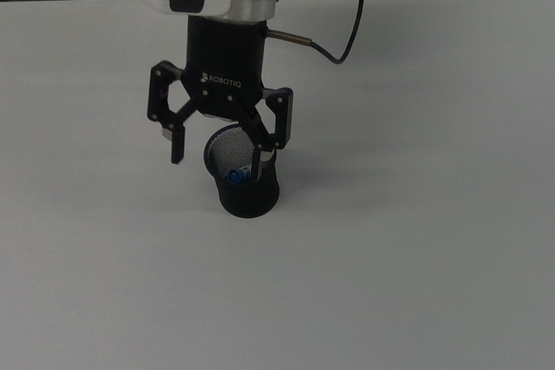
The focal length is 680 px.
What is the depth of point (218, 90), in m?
0.689
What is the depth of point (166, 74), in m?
0.691
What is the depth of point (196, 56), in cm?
65.3
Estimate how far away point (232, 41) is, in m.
0.639
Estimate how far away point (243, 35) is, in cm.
64.1
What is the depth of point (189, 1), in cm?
59.8
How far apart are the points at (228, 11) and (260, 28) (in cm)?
4.5
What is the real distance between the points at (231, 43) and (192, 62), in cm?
4.8
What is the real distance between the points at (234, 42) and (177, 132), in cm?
12.9
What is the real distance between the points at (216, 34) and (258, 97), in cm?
7.8
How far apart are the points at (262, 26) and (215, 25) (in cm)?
5.2
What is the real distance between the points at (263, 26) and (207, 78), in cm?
7.7
